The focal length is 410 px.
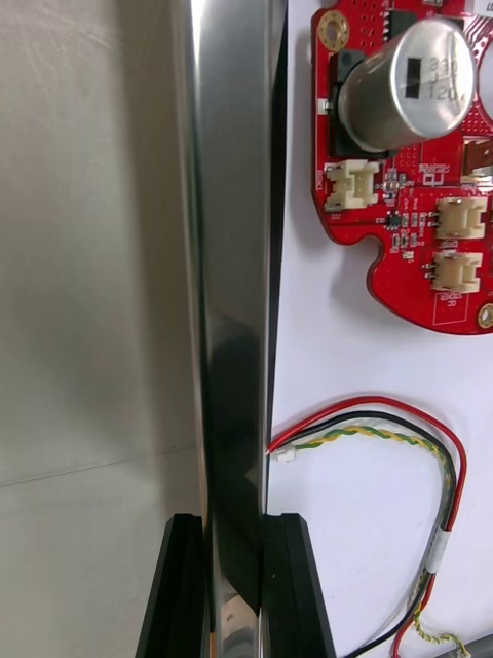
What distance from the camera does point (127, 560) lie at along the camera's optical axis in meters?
0.12

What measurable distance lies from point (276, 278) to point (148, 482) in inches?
2.54

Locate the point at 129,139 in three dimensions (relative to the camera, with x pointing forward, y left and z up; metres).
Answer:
(0.075, 0.020, 0.035)

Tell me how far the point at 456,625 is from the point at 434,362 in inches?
6.76

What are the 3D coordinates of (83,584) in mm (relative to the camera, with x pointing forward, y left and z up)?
(117, 45, -74)

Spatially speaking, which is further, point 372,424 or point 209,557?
point 372,424

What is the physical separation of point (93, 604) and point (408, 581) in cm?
13.1

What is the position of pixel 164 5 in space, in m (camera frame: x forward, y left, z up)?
(0.069, 0.013, 0.056)

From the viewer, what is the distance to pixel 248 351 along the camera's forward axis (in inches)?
2.75

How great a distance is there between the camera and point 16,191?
73 millimetres

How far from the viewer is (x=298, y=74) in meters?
0.08

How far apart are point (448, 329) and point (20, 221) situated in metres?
0.09

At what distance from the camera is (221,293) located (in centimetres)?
6.6

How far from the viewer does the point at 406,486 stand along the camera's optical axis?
0.475 ft

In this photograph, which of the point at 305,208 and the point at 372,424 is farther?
the point at 372,424

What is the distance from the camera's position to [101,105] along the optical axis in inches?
2.83

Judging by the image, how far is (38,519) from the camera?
4.06 inches

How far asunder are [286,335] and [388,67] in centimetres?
6.0

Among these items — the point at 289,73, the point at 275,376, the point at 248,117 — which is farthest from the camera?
the point at 275,376

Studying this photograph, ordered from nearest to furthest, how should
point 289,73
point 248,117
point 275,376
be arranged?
point 248,117
point 289,73
point 275,376

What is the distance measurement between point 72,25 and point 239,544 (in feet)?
0.33

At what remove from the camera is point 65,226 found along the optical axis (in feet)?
0.26

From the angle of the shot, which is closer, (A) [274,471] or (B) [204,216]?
(B) [204,216]
